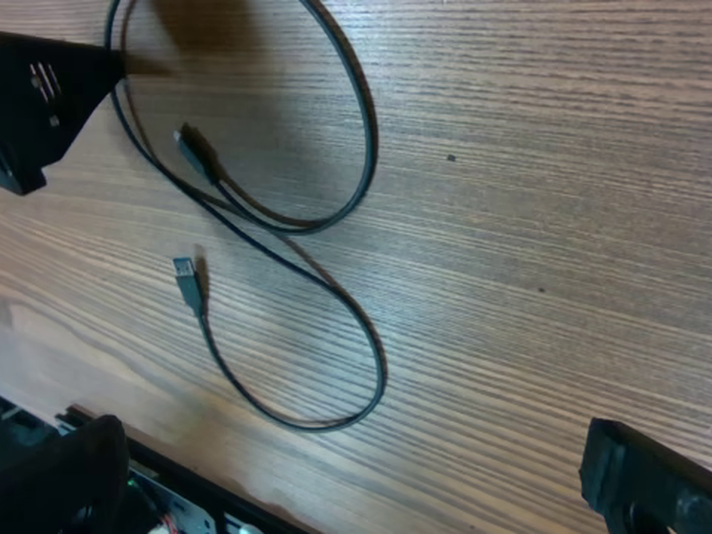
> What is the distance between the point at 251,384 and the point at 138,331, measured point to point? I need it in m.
Just about 0.121 m.
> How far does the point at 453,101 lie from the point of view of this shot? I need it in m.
The depth is 0.211 m.
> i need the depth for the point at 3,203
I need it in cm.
Roughly 44.1 cm from the viewpoint.
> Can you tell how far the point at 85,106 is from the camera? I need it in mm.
Approximately 278 mm.
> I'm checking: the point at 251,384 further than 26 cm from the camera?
Yes
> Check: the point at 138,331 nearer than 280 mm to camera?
No
